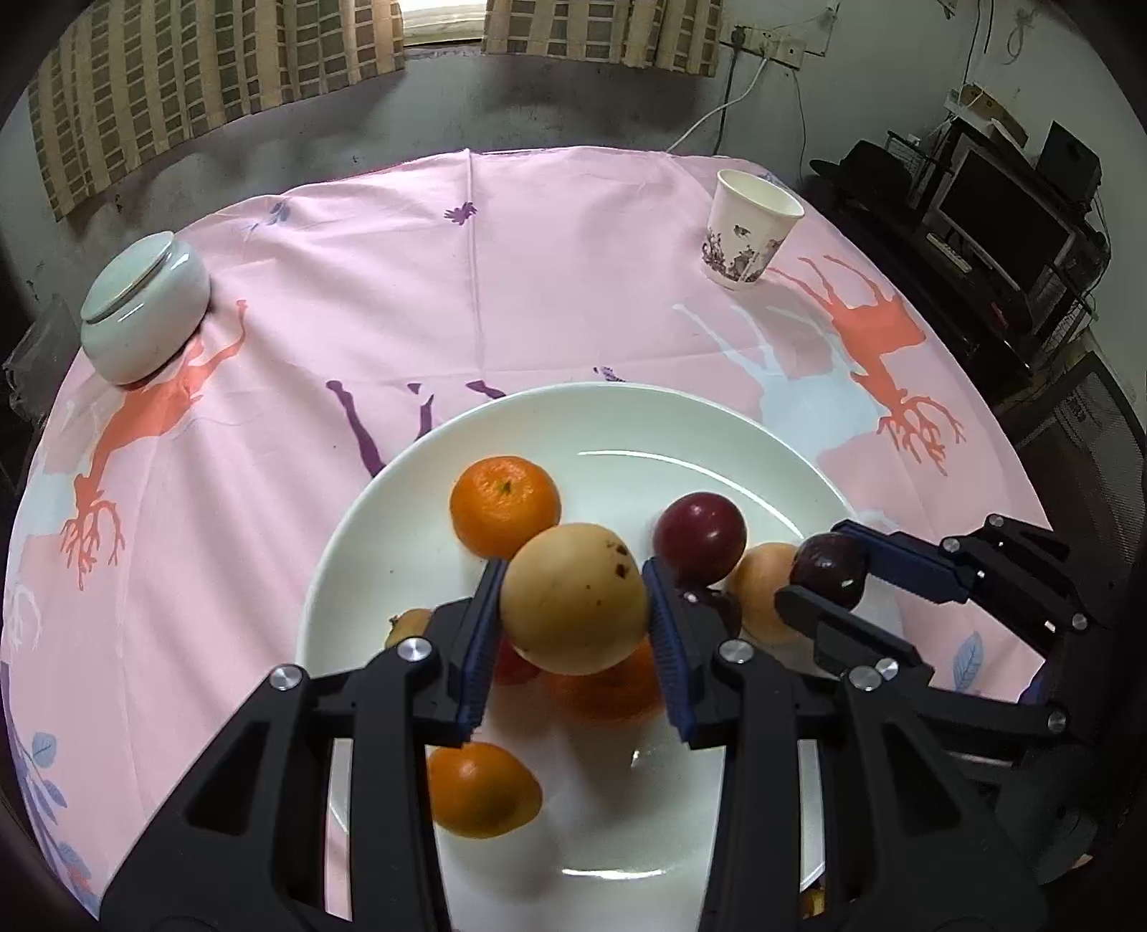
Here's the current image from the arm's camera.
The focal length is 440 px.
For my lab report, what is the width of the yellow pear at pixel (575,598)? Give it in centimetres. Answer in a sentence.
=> The real width of the yellow pear at pixel (575,598) is roughly 3.5 cm.
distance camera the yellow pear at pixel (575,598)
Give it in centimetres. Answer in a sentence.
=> Along the camera's viewing axis, the yellow pear at pixel (575,598) is 9.1 cm out.
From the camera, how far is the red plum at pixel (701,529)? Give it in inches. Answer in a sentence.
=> The red plum at pixel (701,529) lies at roughly 6.5 in from the camera.
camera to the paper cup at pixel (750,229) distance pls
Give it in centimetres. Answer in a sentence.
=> The paper cup at pixel (750,229) appears at a camera distance of 27.0 cm.
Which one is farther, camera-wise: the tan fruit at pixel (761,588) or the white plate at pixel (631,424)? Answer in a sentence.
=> Checking the tan fruit at pixel (761,588) against the white plate at pixel (631,424), the farther from the camera turns out to be the white plate.
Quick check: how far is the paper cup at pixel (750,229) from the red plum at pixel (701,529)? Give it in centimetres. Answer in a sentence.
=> A string stretched from the paper cup at pixel (750,229) to the red plum at pixel (701,529) would measure 23.2 cm.
